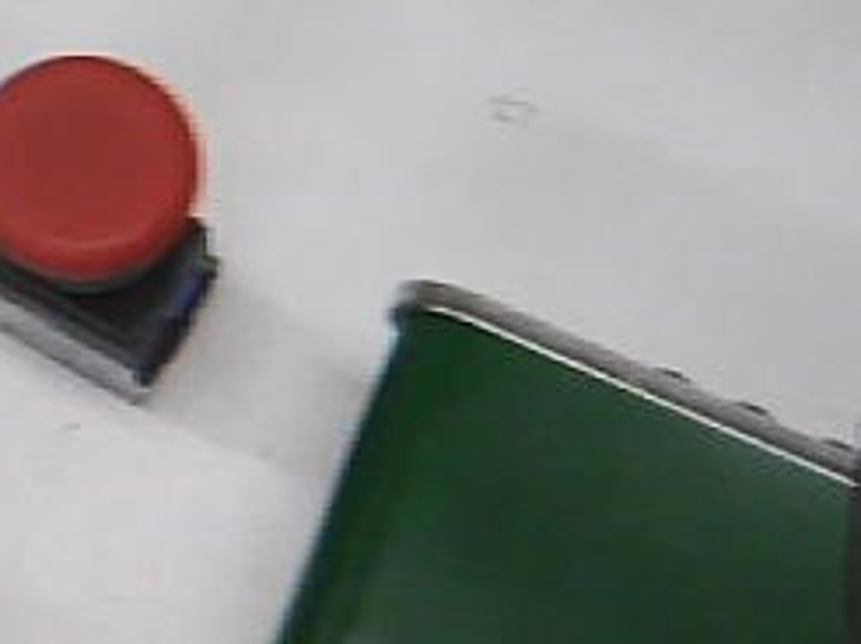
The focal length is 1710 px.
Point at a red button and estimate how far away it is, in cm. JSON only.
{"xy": [85, 148], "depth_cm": 27.1}
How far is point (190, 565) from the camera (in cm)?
32.0
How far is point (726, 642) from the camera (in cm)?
25.5
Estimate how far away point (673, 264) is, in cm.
35.4
